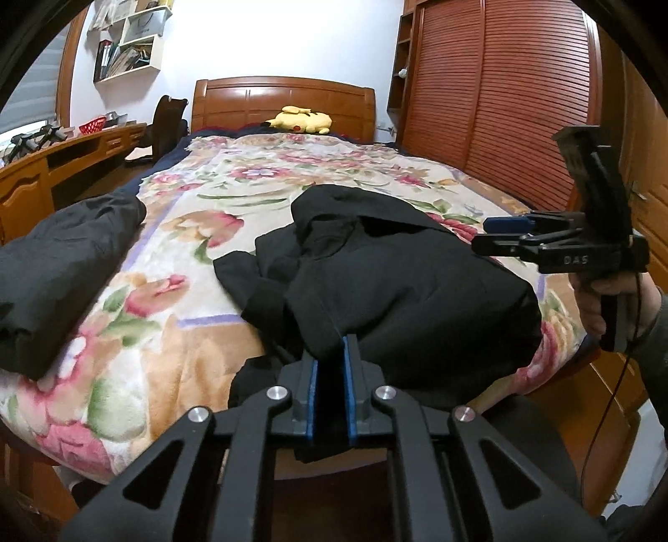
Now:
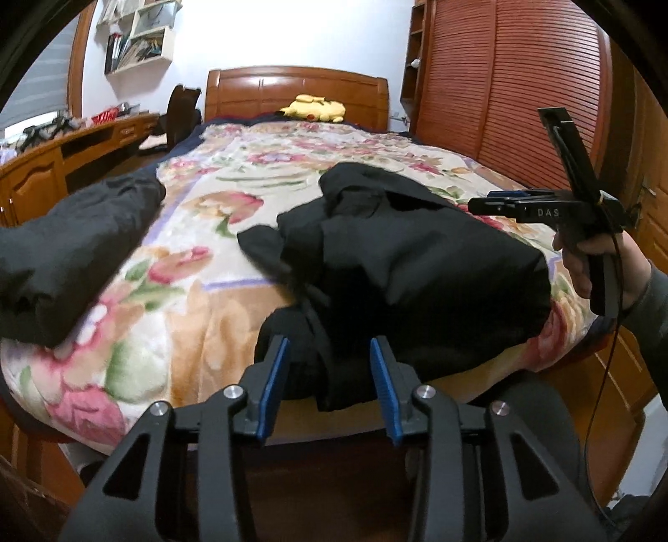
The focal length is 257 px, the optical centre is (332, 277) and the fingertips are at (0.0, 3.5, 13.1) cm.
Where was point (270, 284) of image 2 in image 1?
[244, 322]
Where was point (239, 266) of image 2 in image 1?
[214, 299]
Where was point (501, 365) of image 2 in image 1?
[490, 395]
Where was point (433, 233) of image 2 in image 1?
[412, 262]
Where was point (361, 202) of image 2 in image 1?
[332, 233]
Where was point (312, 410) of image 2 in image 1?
[291, 460]
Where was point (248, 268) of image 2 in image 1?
[223, 302]
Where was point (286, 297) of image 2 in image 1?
[261, 336]
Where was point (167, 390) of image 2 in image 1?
[147, 431]
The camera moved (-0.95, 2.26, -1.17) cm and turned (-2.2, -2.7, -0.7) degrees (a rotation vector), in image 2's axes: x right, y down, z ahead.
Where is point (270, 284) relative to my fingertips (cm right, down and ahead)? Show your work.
Match in image 1: (244, 322)
Lens distortion: small
Corrected for the turn = (244, 322) rotated by (2.2, 2.7, 0.7) degrees = (257, 310)
Parallax in y = 310 - 284 = 26 px
Pixels from centre = 310 - 277 = 33 px
Depth = (focal length * move down - pixels from centre * move ahead) / parallax = (257 * 2.26 - 33 * (-1.17)) / 26 = (580.82 - (-38.61)) / 26 = 619.43 / 26 = 23.8 cm
Right of the camera: about -5.9 cm
Down from the camera: about 0.7 cm
Offset = (right, down, depth) - fingertips = (-5.9, 0.7, 23.8) - (0.0, 3.5, 13.1) = (-5.9, -2.8, 10.7) cm
Between the fingers? no
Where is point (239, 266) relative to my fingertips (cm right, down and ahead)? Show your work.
Match in image 1: (214, 299)
Lens distortion: too large to triangulate
Estimated depth: about 26.2 cm
Right of the camera: about -10.0 cm
Down from the camera: about -1.1 cm
Offset = (right, down, depth) - fingertips = (-10.0, -1.1, 26.2) - (0.0, 3.5, 13.1) = (-10.0, -4.6, 13.1) cm
Between the fingers? no
